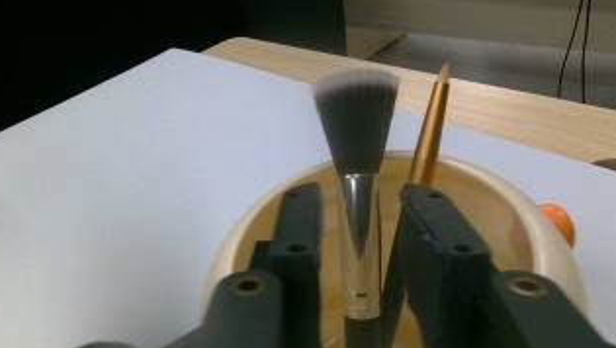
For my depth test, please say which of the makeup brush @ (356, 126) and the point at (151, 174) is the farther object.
The point at (151, 174).
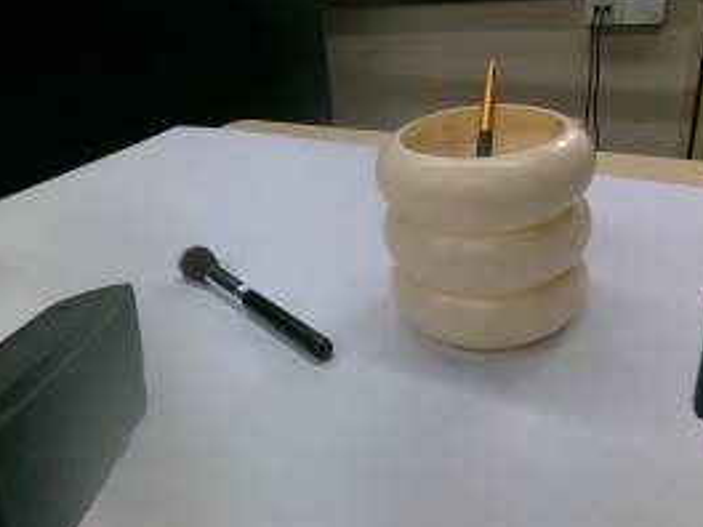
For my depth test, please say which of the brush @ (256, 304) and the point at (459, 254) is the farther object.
The brush @ (256, 304).
